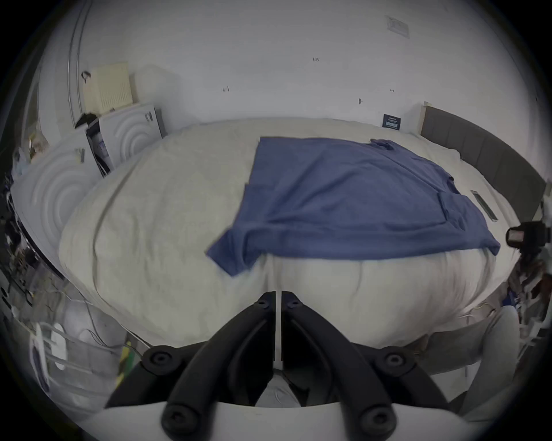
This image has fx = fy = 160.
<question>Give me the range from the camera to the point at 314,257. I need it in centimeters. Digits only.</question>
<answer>19.3</answer>
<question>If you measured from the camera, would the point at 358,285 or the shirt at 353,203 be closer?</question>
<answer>point at 358,285</answer>
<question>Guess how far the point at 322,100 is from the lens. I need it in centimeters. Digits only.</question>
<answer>93.2</answer>
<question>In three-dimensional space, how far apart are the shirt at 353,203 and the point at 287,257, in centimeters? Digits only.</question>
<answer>15.2</answer>
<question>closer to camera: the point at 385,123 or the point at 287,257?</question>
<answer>point at 287,257</answer>
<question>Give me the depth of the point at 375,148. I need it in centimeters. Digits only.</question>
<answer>45.7</answer>
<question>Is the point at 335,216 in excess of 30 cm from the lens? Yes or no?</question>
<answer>No</answer>
